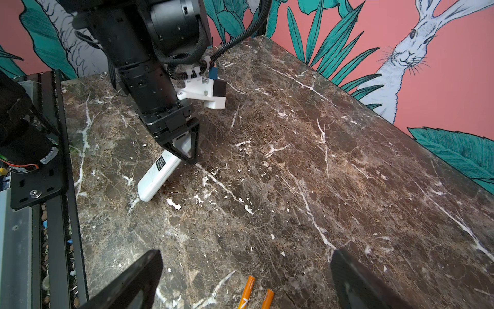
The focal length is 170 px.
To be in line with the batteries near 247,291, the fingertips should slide 0.2 in to the right.
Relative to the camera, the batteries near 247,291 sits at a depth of 9.4 in.
